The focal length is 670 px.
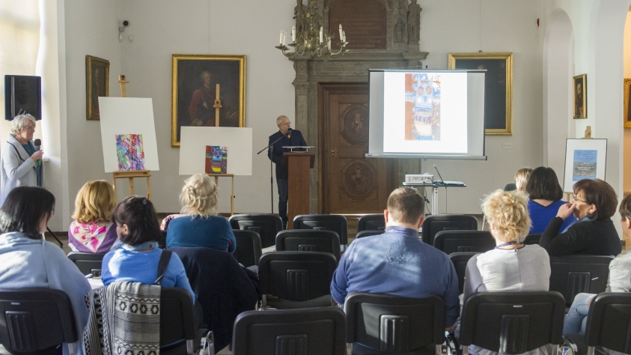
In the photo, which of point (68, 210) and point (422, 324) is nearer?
point (422, 324)

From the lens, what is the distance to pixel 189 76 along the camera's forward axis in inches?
435

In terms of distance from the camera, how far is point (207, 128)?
931 centimetres

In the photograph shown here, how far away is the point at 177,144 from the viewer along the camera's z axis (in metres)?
11.0

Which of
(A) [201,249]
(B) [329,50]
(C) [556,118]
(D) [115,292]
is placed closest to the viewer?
(D) [115,292]

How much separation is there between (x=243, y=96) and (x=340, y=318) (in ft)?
28.7

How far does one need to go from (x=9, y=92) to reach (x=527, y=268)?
22.1 ft

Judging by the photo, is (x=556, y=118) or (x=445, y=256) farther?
(x=556, y=118)

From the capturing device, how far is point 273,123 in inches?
436

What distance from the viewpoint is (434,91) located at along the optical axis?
9.09m

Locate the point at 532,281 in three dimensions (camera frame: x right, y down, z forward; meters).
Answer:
(0.96, 0.46, 2.91)

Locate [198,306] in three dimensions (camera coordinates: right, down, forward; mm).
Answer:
(-572, 633, 3276)

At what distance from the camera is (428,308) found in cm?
289

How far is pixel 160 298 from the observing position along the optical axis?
9.23 feet

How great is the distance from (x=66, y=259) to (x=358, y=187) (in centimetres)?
841

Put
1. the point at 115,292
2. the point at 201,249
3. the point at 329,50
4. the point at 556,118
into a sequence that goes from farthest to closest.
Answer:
1. the point at 556,118
2. the point at 329,50
3. the point at 201,249
4. the point at 115,292

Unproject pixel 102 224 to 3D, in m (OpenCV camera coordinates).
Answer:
(-1.18, 0.26, 3.73)

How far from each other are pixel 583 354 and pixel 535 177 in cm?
174

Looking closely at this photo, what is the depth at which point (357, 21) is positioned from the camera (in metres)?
11.0

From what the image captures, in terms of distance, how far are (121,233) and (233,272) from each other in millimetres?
705

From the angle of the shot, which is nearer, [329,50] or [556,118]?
[329,50]

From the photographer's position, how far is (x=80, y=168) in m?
9.60

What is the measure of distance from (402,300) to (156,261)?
1063 millimetres
